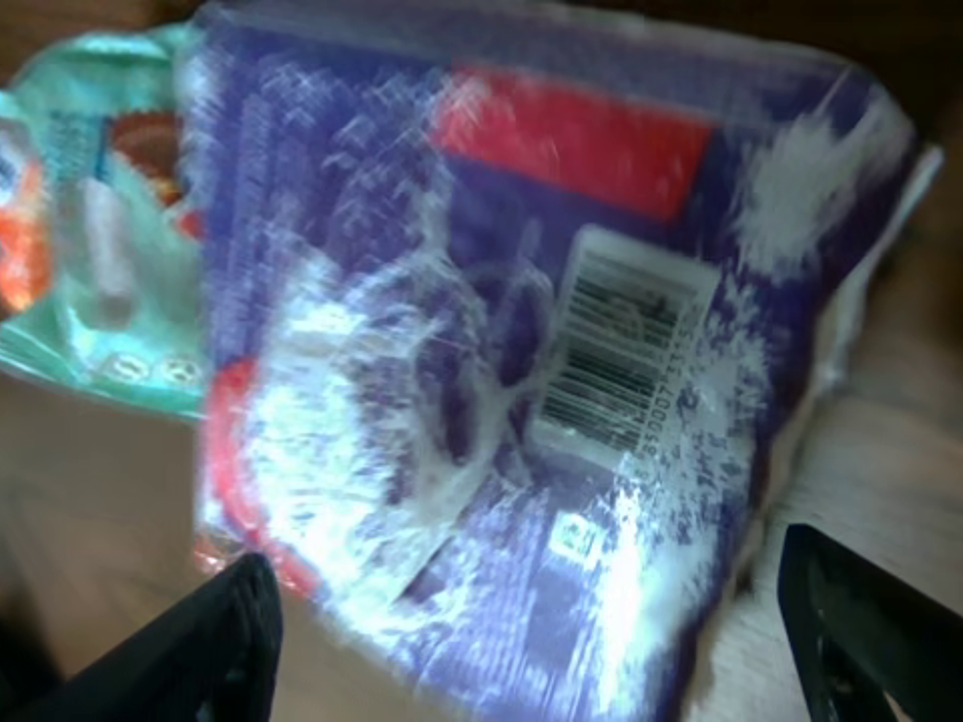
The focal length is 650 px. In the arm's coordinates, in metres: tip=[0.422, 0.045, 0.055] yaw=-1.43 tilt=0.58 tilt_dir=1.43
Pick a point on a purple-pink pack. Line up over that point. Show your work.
Purple-pink pack: pixel (558, 207)
Where the gripper would land: (558, 548)
Error right in the image ~ -0.002 m
Error up in the image ~ 0.055 m
Image right, in the arm's axes = (cos(yaw), sin(yaw)) = (cos(-1.43), sin(-1.43)) = (0.140, -0.990)
Image up, in the arm's axes = (-sin(yaw), cos(yaw)) = (0.990, 0.140)
Move = error right * image right + error up * image up = -0.002 * (0.140, -0.990) + 0.055 * (0.990, 0.140) = (0.054, 0.010) m
Goal = tip + move = (0.422, 0.045) + (0.054, 0.010) = (0.476, 0.055) m
Length of the move = sqrt(0.054**2 + 0.010**2) = 0.055 m
Lined up already (within 0.02 m)? 0.055 >= 0.02, so no
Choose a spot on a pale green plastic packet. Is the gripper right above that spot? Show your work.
Pale green plastic packet: pixel (107, 339)
Where the gripper would land: (558, 548)
Error right in the image ~ -0.161 m
Error up in the image ~ 0.011 m
Image right, in the arm's axes = (cos(yaw), sin(yaw)) = (cos(-1.43), sin(-1.43)) = (0.140, -0.990)
Image up, in the arm's axes = (-sin(yaw), cos(yaw)) = (0.990, 0.140)
Move = error right * image right + error up * image up = -0.161 * (0.140, -0.990) + 0.011 * (0.990, 0.140) = (-0.012, 0.161) m
Goal = tip + move = (0.422, 0.045) + (-0.012, 0.161) = (0.410, 0.206) m
Length of the move = sqrt((-0.012)**2 + 0.161**2) = 0.161 m
Lined up (within 0.02 m)? 0.161 >= 0.02, so no
